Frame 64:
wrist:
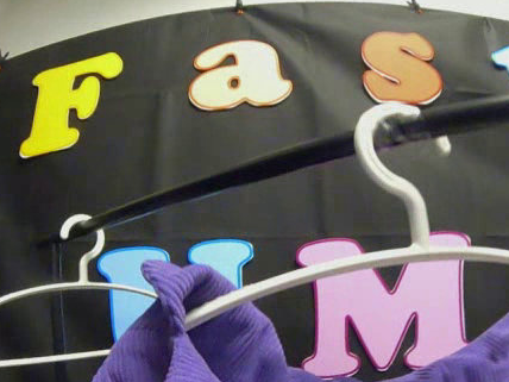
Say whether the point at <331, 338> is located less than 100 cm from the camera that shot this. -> yes
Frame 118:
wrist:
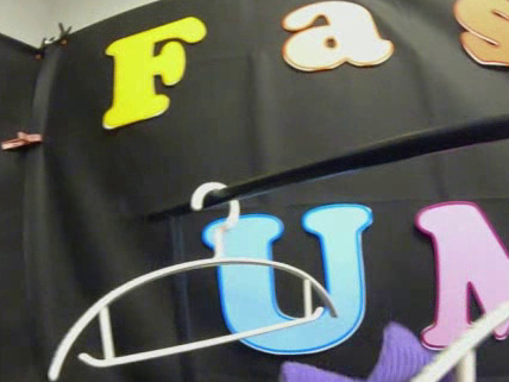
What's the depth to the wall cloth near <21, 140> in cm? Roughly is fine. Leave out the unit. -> 89
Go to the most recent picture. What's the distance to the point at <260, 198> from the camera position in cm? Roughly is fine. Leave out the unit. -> 73
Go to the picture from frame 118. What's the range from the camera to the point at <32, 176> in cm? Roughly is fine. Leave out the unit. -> 89
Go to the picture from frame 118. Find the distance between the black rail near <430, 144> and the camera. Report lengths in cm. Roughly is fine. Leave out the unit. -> 21
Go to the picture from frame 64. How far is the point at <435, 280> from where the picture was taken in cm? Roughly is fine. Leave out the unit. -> 65
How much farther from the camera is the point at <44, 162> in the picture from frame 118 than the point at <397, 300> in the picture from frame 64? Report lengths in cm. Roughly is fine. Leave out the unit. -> 26
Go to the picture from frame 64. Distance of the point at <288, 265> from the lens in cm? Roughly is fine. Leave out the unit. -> 71
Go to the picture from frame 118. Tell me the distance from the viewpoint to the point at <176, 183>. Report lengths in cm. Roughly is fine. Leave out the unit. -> 79
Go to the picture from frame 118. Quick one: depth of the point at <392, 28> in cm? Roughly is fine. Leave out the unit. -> 74
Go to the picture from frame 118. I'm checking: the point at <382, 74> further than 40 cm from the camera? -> yes
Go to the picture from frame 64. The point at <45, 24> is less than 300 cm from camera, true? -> yes
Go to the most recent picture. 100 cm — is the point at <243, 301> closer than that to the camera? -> yes
